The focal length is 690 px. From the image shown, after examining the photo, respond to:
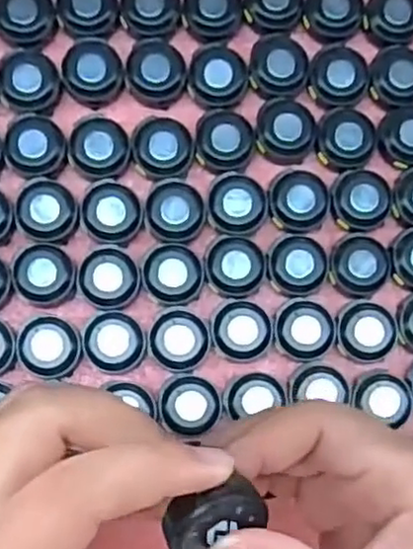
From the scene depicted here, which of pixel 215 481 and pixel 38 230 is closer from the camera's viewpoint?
pixel 215 481

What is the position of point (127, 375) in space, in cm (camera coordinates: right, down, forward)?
(-3.8, 5.0, 33.0)

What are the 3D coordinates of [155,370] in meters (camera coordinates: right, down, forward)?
(-0.025, 0.048, 0.334)

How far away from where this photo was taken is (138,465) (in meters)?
0.17

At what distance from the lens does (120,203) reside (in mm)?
339

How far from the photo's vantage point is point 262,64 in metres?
0.36

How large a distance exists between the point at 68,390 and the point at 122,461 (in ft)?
0.10

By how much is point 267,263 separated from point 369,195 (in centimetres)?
6.0

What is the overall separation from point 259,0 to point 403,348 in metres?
0.19

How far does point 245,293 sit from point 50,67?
145mm

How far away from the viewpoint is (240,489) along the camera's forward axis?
18.8 centimetres

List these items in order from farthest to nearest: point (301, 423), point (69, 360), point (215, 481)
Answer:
point (69, 360) → point (301, 423) → point (215, 481)

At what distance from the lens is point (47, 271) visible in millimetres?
330

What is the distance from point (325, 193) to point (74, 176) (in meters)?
0.12

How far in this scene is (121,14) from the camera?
1.192 feet

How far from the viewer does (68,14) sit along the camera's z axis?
35.9 cm

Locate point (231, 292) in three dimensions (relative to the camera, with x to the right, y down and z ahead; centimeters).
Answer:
(1.2, 1.0, 33.6)

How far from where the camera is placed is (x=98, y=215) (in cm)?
33.8

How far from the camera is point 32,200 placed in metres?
0.34

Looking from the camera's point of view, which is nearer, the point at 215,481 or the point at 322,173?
the point at 215,481

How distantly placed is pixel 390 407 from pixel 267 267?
90mm

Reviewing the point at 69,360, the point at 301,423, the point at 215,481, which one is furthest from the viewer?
the point at 69,360
